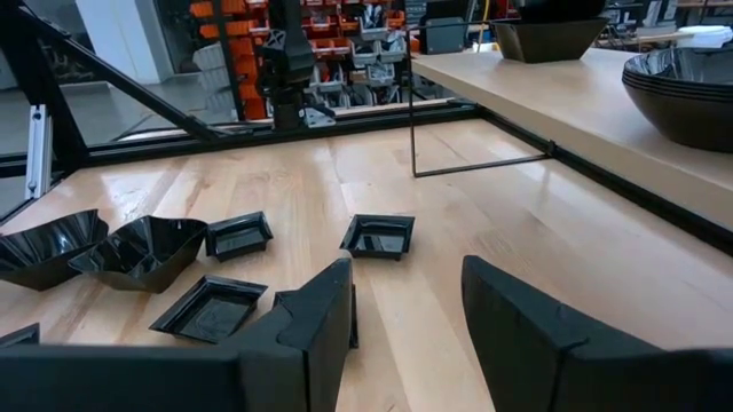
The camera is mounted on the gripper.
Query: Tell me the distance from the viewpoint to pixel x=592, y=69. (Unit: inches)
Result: 12.6
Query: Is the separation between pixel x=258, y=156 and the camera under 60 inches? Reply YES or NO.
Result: YES
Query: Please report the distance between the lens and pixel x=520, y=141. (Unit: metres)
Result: 0.631
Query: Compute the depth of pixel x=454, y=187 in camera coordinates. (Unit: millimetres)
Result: 495
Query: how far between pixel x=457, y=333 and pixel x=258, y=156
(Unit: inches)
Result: 19.5
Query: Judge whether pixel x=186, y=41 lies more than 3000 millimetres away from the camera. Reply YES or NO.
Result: YES
